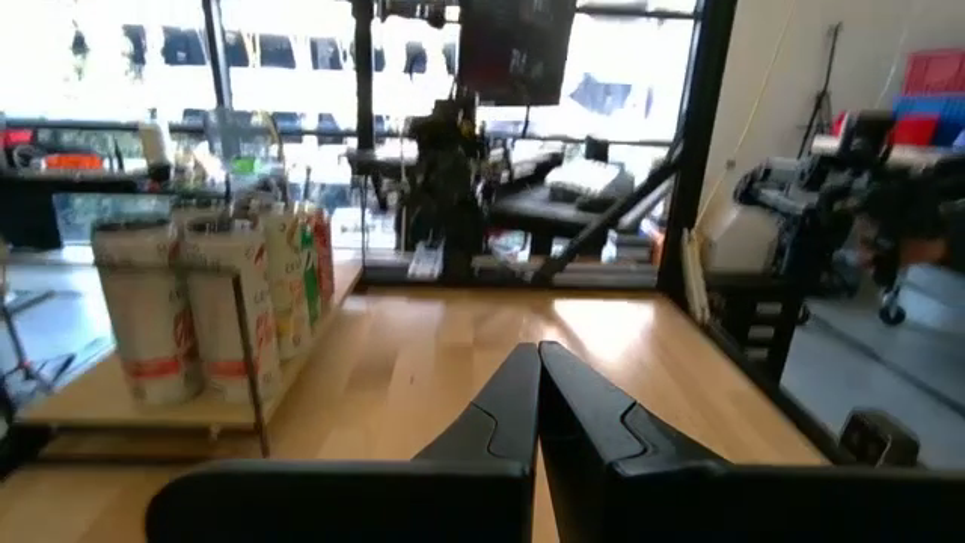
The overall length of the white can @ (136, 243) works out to 0.152 m.
